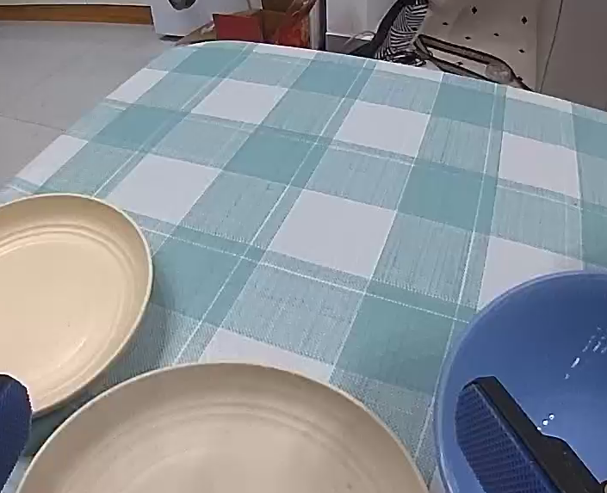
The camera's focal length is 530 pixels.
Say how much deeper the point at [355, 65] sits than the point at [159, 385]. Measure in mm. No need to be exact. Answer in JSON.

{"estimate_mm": 309}

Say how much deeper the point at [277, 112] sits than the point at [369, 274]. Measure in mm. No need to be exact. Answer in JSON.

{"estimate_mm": 150}

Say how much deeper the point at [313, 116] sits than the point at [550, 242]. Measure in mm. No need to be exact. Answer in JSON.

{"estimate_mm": 124}

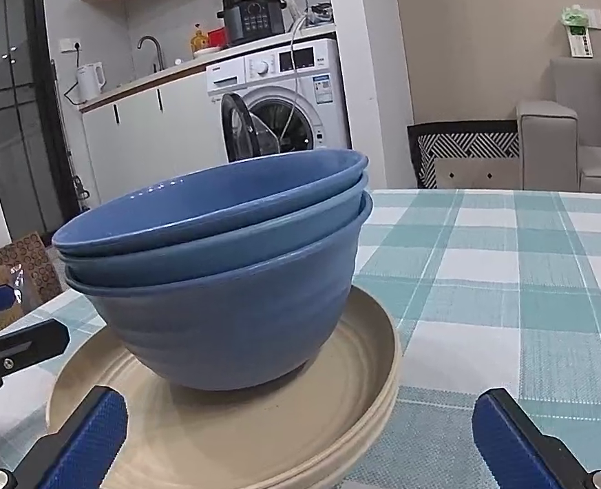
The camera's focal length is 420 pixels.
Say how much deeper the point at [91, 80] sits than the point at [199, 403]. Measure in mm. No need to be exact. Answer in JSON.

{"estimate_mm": 2105}

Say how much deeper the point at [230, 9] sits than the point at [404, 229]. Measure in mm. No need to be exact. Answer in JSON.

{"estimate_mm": 1194}

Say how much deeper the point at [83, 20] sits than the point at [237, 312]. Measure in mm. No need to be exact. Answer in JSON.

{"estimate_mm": 2157}

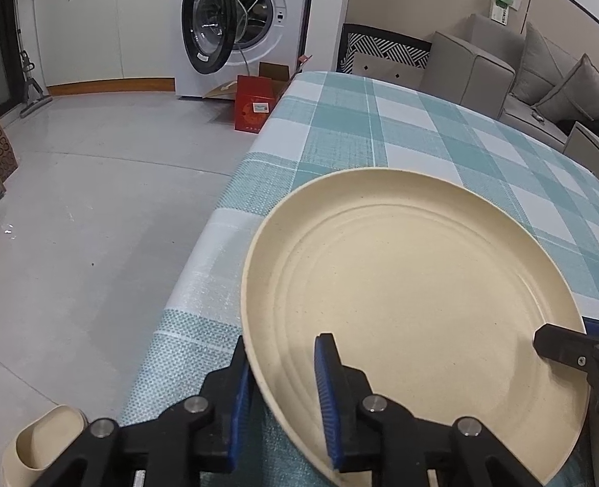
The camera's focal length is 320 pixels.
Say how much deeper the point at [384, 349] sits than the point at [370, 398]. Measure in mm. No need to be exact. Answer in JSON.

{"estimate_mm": 59}

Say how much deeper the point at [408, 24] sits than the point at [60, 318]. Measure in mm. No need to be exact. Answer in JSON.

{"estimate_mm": 836}

